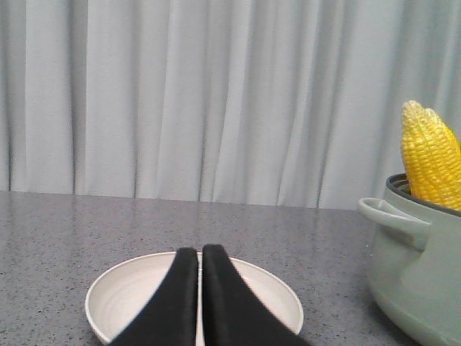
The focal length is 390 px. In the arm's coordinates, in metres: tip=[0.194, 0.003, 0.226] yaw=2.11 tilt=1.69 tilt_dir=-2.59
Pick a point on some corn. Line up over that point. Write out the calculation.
Corn: at (430, 146)
Spot straight below the gripper: below the picture
Gap right in the picture ≈ 0.207 m
Gap up in the picture ≈ 0.229 m
Picture right, in the arm's axes = (cos(yaw), sin(yaw)) = (cos(2.11), sin(2.11)) = (-0.513, 0.858)
Picture up, in the arm's axes = (-sin(yaw), cos(yaw)) = (-0.858, -0.513)
Move = gap right × picture right + gap up × picture up = 0.207 × (-0.513, 0.858) + 0.229 × (-0.858, -0.513) = (-0.303, 0.060) m
Target = tip + move = (0.194, 0.003) + (-0.303, 0.060) = (-0.109, 0.063) m
Distance to move = √((-0.303)² + 0.060²) = 0.309 m
Lined up before the move (within 0.02 m)? 0.309 ≥ 0.02, so no
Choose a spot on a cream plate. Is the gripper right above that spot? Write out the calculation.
Cream plate: at (121, 291)
Spot straight below the gripper: below the picture
Gap right in the picture ≈ -0.061 m
Gap up in the picture ≈ 0.243 m
Picture right, in the arm's axes = (cos(yaw), sin(yaw)) = (cos(2.11), sin(2.11)) = (-0.513, 0.858)
Picture up, in the arm's axes = (-sin(yaw), cos(yaw)) = (-0.858, -0.513)
Move = gap right × picture right + gap up × picture up = -0.061 × (-0.513, 0.858) + 0.243 × (-0.858, -0.513) = (-0.177, -0.177) m
Target = tip + move = (0.194, 0.003) + (-0.177, -0.177) = (0.017, -0.174) m
Distance to move = √((-0.177)² + (-0.177)²) = 0.250 m
Lined up (within 0.02 m)? 0.250 ≥ 0.02, so no
